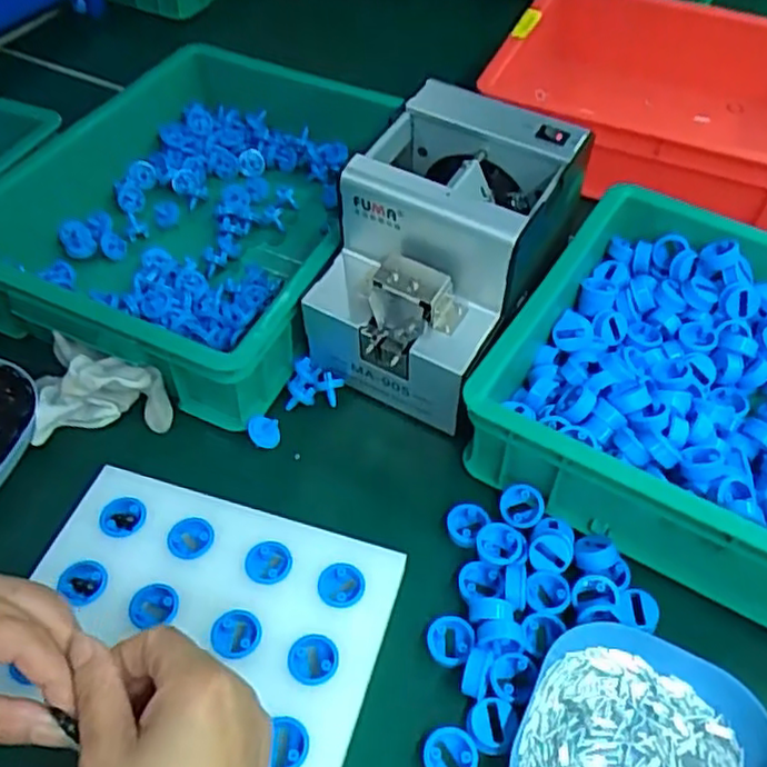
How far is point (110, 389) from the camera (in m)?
0.490
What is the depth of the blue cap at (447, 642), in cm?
41.8
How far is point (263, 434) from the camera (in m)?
0.502
